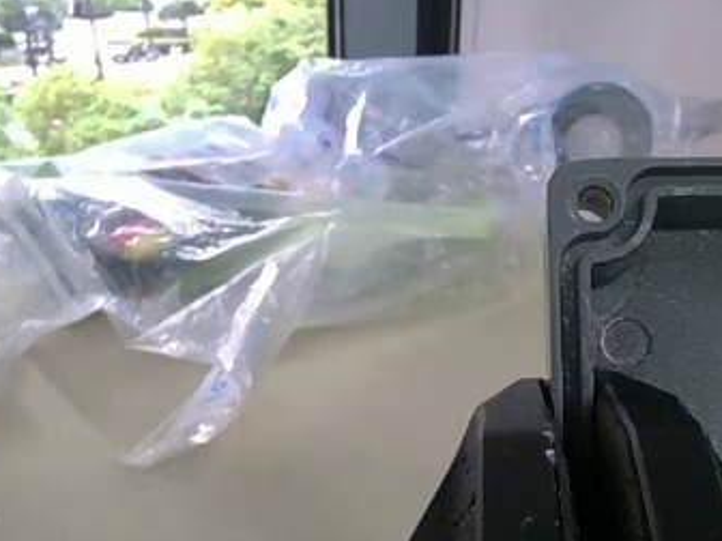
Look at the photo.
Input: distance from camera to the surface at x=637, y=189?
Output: Depth: 9.7cm.
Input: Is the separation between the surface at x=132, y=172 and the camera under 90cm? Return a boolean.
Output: True
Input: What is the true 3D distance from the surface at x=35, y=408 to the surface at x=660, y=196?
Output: Close to 32.2cm.
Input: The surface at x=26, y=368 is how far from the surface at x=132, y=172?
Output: ~12.3cm
